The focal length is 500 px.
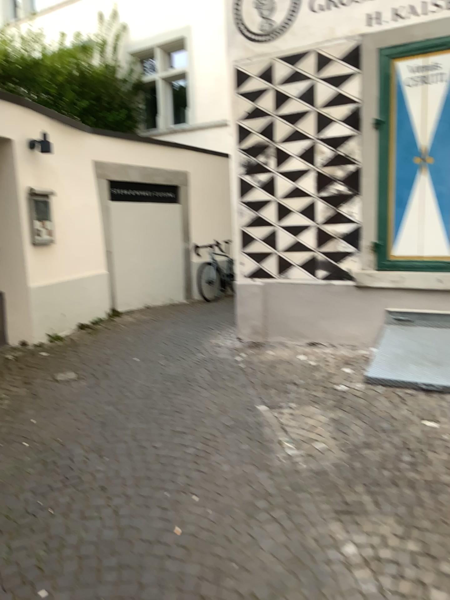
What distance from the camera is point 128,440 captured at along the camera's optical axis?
320cm

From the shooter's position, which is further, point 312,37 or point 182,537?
point 312,37

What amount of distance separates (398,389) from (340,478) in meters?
1.25

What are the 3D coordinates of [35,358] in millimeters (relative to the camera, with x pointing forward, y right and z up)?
(4863, -1856, -587)

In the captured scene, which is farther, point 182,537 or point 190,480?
point 190,480

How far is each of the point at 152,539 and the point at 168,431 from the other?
3.64ft

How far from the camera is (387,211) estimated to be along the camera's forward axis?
4.48m

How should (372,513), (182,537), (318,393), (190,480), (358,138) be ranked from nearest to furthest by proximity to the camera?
(182,537) < (372,513) < (190,480) < (318,393) < (358,138)

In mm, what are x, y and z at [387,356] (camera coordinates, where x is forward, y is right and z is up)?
(4141, 1332, -481)

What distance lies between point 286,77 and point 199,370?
9.64 feet

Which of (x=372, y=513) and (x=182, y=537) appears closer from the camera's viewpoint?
(x=182, y=537)

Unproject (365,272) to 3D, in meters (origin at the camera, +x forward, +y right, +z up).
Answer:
(4.66, 1.30, 0.25)

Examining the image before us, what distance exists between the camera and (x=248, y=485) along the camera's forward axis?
8.96ft

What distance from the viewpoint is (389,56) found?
430 cm

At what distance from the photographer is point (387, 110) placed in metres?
4.36

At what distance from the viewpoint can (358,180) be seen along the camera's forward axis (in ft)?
15.0

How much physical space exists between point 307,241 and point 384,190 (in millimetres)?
870

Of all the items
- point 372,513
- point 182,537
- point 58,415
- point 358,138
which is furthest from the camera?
point 358,138

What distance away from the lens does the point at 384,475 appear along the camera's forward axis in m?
2.75

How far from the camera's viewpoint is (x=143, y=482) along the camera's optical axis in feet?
8.90

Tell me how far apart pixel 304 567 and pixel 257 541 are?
25cm

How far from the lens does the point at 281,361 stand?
474 cm

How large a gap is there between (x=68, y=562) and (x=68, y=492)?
21.4 inches
